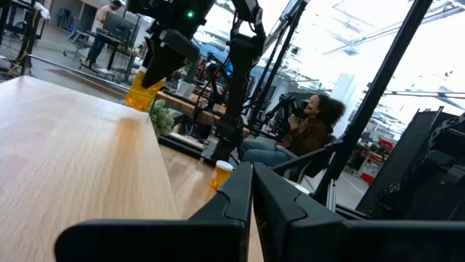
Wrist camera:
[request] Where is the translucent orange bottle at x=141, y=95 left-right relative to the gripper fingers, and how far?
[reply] Left: 16.8 cm.
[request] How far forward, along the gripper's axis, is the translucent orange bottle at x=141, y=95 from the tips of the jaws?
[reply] 29.8 cm.
